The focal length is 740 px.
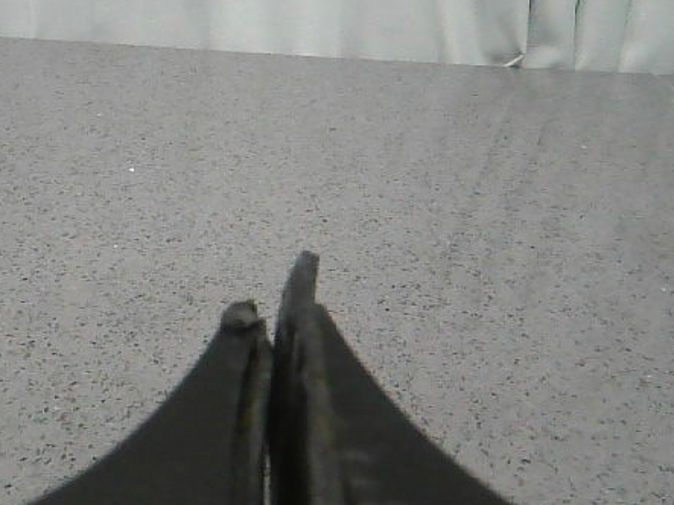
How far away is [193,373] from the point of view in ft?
0.320

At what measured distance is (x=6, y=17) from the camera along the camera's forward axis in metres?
0.742

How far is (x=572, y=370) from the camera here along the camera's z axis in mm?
415

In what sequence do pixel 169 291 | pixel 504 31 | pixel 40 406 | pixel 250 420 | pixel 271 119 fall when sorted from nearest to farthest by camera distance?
pixel 250 420, pixel 40 406, pixel 169 291, pixel 271 119, pixel 504 31

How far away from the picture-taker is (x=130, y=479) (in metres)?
0.070

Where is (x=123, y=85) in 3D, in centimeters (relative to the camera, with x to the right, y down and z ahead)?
(-19.9, -15.5, 67.6)

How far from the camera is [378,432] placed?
8.3cm

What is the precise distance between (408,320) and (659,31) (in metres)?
0.566

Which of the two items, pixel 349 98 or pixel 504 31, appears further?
pixel 504 31

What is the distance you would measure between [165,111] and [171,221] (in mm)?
181

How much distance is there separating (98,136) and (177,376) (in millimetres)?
284

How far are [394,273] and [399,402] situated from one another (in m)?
0.110

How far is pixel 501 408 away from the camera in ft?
1.263

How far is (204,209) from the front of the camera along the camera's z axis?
0.511m

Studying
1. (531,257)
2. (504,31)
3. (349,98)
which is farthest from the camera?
(504,31)

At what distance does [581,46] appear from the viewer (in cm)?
82.1

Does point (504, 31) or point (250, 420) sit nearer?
point (250, 420)

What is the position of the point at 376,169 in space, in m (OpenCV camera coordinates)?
(0.031, -0.065, 0.585)

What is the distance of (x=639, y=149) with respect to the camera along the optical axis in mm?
667

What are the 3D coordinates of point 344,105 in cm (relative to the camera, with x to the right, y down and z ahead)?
(0.7, -13.7, 68.9)

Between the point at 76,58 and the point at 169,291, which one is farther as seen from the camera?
the point at 76,58

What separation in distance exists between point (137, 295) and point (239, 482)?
365 mm

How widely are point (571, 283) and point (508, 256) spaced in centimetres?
4.1
